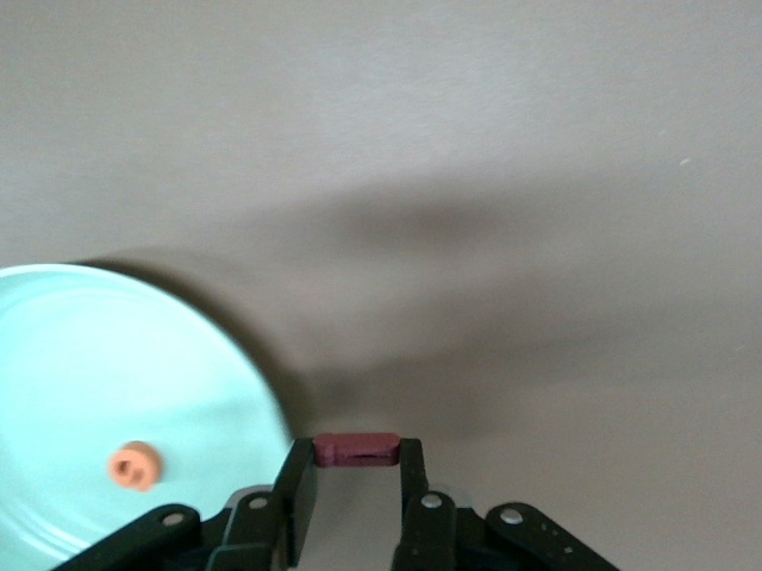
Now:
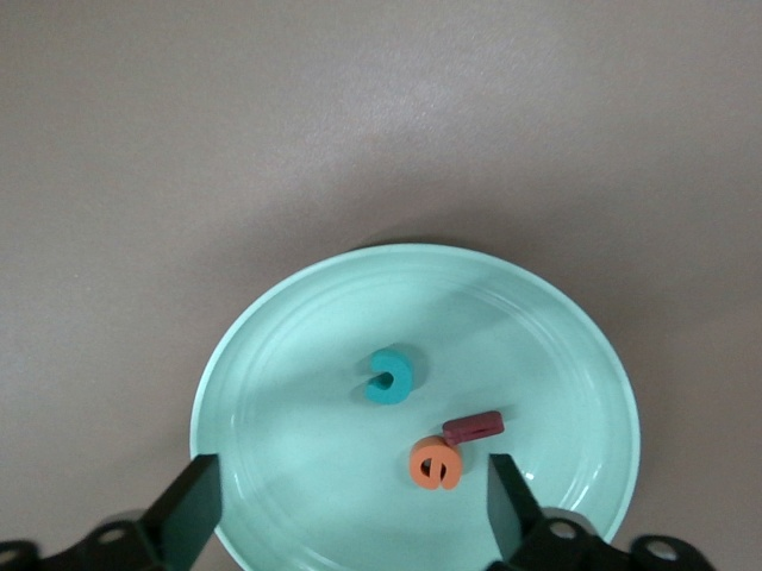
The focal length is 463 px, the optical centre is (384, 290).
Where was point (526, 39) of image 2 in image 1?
[281, 125]
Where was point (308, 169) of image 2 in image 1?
[70, 178]
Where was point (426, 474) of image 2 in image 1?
[121, 471]
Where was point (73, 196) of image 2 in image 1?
out of view
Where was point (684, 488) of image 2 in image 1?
[355, 549]
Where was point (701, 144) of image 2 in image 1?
[419, 264]
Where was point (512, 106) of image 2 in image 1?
[259, 179]
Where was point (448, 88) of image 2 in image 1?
[205, 146]
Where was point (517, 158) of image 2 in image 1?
[255, 226]
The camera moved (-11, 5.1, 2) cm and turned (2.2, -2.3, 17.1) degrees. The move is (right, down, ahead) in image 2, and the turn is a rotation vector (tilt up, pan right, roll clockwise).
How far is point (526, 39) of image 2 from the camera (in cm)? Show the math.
Match in image 1: (281, 125)
Lens distortion: small
Corrected for the turn = (281, 125) rotated by (-2.2, 2.3, -17.1) degrees = (261, 180)
Shift in x = 261 − 526 = -265 px
Pixels from centre = 261 − 384 = -123 px
Depth = (focal length × move right − pixels from centre × move ahead) ÷ shift = (463 × (-11) − (-123) × 2) ÷ (-265) = (-5093 − (-246)) ÷ (-265) = -4847 ÷ (-265) = 18.3 cm
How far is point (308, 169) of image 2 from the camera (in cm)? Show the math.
Match in image 1: (70, 178)
Lens distortion: small
Corrected for the turn = (70, 178) rotated by (-2.2, 2.3, -17.1) degrees = (82, 290)
Shift in x = 82 − 308 = -226 px
Pixels from centre = 82 − 384 = -302 px
Depth = (focal length × move right − pixels from centre × move ahead) ÷ shift = (463 × (-11) − (-302) × 2) ÷ (-226) = (-5093 − (-604)) ÷ (-226) = -4489 ÷ (-226) = 19.9 cm
